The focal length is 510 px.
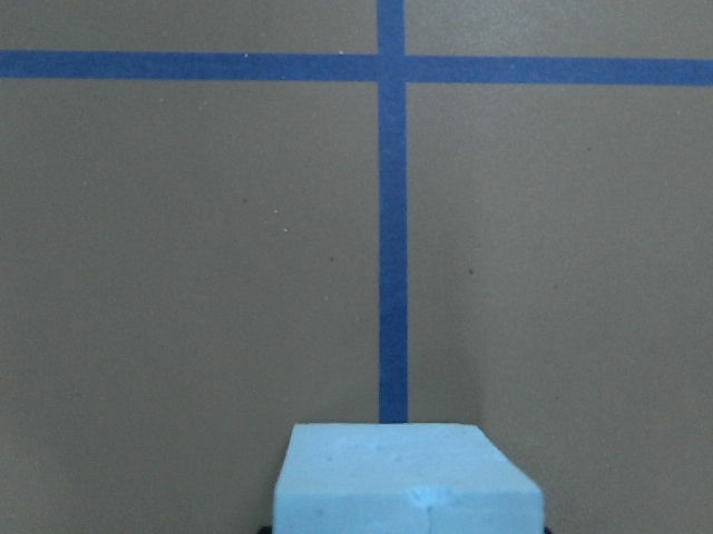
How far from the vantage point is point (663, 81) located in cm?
18.7

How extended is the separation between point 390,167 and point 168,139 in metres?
0.078

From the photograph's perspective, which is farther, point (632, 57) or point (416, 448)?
point (632, 57)

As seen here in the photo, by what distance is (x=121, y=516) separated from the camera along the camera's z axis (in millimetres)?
173

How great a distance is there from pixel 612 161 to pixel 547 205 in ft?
0.094

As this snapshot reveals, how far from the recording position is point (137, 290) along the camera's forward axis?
0.177 m

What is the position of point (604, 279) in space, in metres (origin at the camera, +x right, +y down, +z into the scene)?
(0.088, 0.005, 0.183)

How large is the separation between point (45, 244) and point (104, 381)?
0.169 feet

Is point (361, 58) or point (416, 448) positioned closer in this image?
point (416, 448)

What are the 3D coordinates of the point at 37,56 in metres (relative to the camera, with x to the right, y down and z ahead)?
(-0.112, -0.074, 0.180)

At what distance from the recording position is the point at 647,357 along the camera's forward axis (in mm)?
182

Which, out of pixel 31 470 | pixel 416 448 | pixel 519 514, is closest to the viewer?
pixel 519 514

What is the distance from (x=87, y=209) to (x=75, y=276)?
2.3 cm

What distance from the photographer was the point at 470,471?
13.0 cm

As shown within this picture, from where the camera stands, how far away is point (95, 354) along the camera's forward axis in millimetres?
175

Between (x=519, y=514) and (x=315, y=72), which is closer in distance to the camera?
(x=519, y=514)

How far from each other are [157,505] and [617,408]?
16.2 cm

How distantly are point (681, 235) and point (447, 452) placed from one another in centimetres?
11.8

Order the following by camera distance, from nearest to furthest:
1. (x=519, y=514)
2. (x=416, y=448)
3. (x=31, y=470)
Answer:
(x=519, y=514) < (x=416, y=448) < (x=31, y=470)

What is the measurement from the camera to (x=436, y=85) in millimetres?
184

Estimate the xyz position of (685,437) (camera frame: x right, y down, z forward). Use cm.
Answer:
(11.6, 6.1, 18.1)

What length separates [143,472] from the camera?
17.4cm

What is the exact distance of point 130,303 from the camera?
0.579 ft
